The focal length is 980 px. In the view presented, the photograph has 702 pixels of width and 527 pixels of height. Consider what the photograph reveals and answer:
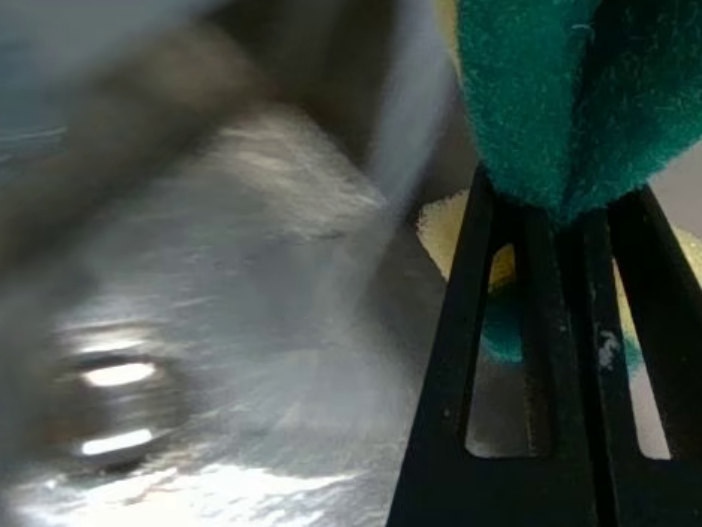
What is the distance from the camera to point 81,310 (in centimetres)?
69.1

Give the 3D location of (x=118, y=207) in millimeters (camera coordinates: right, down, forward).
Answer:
(-160, -41, 711)

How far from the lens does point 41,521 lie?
65.0 cm

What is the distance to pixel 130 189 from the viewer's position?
0.703 meters

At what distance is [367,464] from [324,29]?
306mm

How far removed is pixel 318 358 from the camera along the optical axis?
72.1 cm

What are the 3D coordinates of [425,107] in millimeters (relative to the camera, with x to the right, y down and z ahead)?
(51, -105, 645)

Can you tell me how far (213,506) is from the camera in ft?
2.223

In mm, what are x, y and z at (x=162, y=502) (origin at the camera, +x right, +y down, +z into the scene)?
(-120, 155, 671)

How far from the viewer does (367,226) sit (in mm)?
760

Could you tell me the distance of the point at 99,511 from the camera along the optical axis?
661 millimetres

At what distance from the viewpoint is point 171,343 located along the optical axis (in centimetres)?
70.1

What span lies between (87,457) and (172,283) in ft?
0.419

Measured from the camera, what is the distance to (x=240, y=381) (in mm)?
704

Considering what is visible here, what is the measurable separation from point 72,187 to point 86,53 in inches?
5.46
